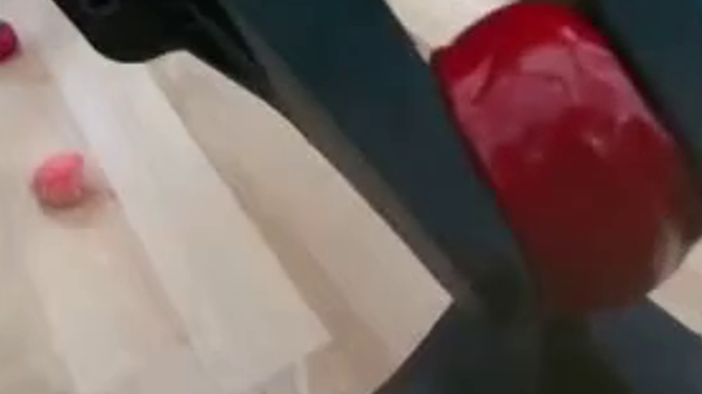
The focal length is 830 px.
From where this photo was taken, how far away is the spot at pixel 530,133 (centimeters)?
7.4 centimeters.
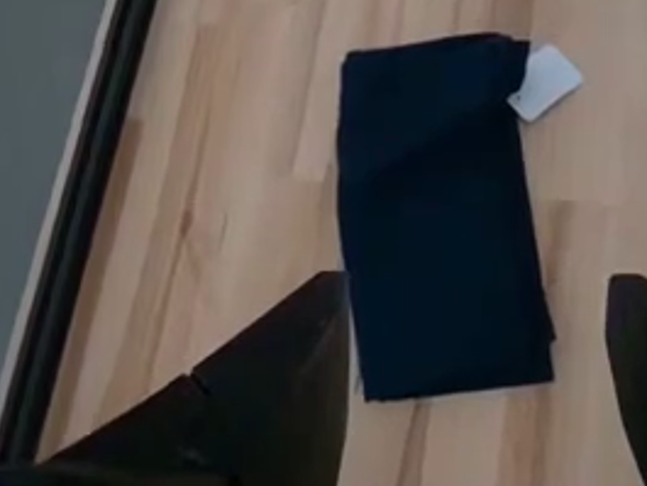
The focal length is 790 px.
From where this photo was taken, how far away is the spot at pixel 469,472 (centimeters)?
46.2 centimeters.
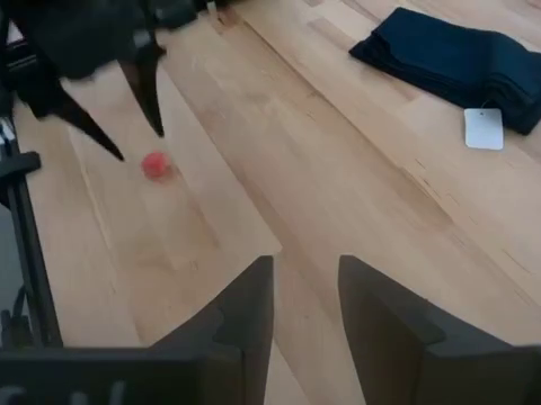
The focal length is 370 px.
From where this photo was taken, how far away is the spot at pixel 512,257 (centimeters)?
29.6 centimeters.
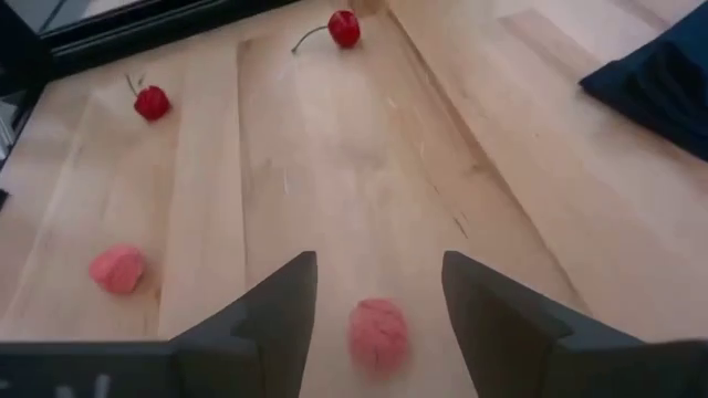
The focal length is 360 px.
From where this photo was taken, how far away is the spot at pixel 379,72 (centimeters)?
25.7 centimeters.
